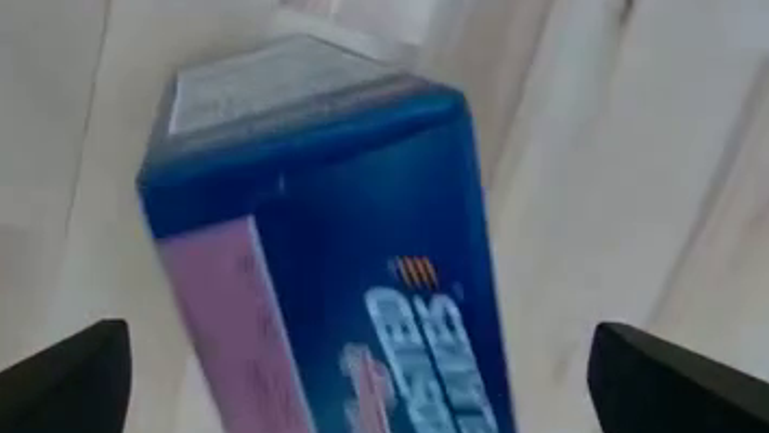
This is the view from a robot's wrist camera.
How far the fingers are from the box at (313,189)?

The gap is 0.036 meters.

